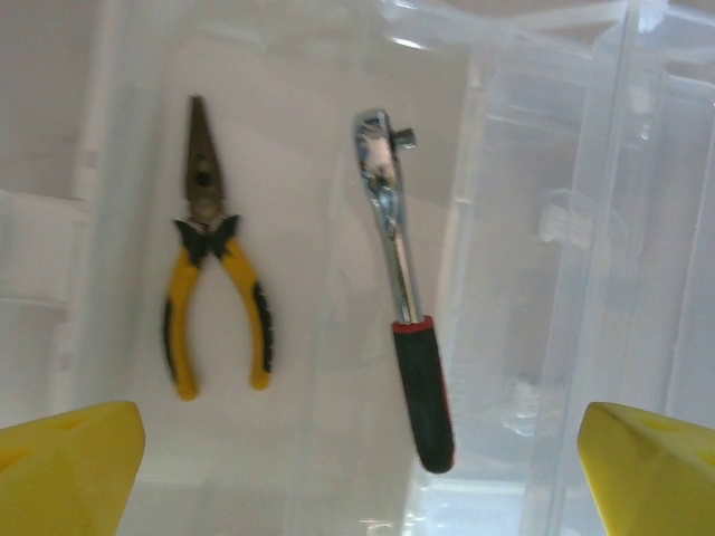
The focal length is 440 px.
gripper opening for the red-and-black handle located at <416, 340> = 1.7 cm
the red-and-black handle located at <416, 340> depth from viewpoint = 17.4 cm
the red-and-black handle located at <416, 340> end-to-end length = 6.4 cm
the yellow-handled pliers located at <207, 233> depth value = 23.2 cm
